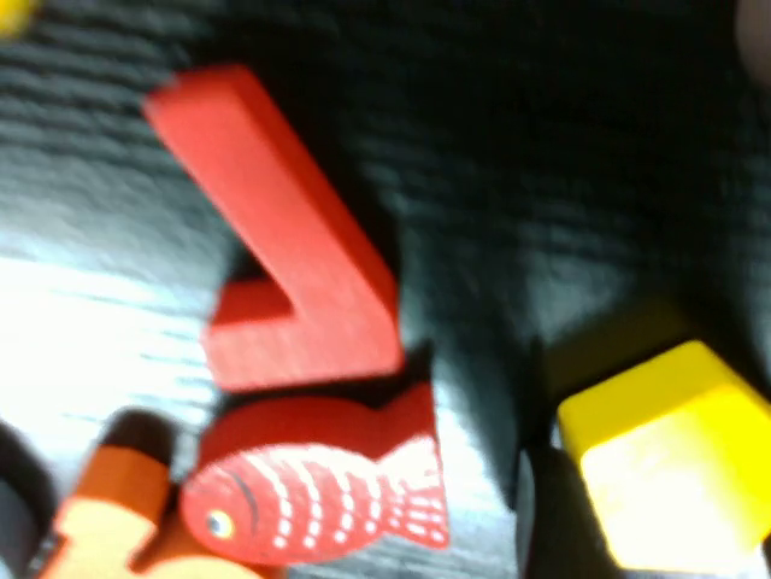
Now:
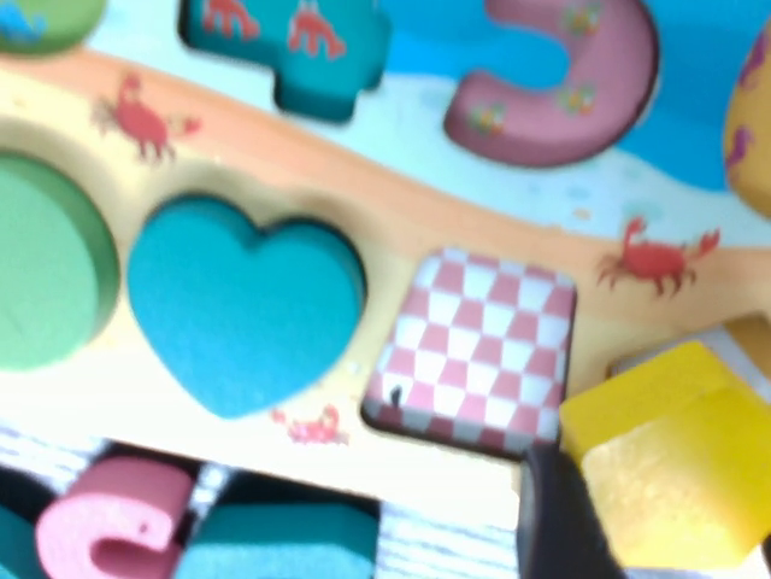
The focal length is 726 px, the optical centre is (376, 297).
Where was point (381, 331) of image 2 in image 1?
out of view
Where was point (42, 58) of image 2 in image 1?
out of view
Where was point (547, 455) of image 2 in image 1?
on the gripper
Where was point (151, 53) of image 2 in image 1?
out of view
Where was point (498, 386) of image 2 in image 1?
out of view
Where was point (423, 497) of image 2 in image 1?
out of view
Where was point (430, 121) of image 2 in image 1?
out of view
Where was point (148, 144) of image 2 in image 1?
out of view
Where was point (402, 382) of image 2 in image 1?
out of view
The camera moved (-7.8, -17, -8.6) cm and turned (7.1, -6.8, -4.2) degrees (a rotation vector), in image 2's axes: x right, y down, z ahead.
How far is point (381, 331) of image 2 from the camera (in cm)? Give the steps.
In image 1: out of view, so can't triangulate
Depth ≈ 11.1 cm
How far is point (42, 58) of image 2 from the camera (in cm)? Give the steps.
In image 1: out of view, so can't triangulate
Depth ≈ 10.0 cm
